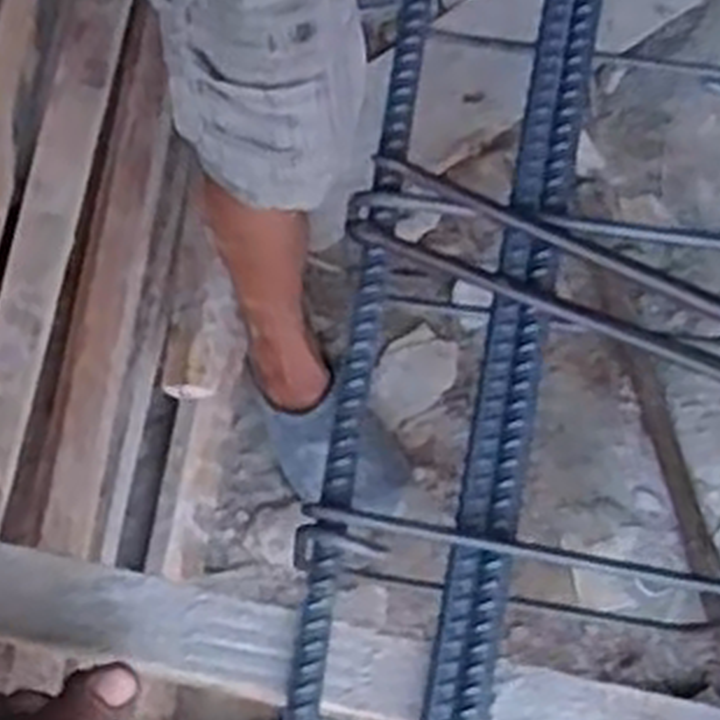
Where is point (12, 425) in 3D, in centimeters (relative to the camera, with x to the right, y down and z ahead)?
(-38.8, 7.4, 150.4)

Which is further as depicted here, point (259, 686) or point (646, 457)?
point (646, 457)

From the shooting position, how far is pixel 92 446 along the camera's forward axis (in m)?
1.525

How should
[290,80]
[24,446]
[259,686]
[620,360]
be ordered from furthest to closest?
[620,360] > [24,446] > [290,80] > [259,686]

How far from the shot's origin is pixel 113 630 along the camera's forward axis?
22.57 inches

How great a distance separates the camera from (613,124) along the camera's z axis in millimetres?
1772

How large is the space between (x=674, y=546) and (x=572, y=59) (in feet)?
3.263

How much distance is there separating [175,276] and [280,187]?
40.7cm

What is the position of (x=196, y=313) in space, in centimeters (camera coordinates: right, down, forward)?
(-17.8, -4.9, 148.5)

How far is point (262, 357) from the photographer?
1545mm

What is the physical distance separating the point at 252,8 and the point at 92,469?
65.8 centimetres

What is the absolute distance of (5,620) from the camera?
22.72 inches

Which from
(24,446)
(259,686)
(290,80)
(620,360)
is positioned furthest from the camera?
(620,360)

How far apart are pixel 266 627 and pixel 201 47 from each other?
635mm

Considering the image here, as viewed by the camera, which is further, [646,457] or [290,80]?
[646,457]

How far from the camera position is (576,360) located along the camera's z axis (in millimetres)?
1736

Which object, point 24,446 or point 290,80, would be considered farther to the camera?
point 24,446

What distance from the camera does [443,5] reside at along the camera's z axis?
1891 millimetres

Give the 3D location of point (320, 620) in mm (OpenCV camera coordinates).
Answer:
(-17, 111, 565)

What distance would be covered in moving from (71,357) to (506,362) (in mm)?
1004

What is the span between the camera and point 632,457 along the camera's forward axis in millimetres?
1636

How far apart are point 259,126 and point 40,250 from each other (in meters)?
0.528

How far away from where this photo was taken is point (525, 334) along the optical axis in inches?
24.34
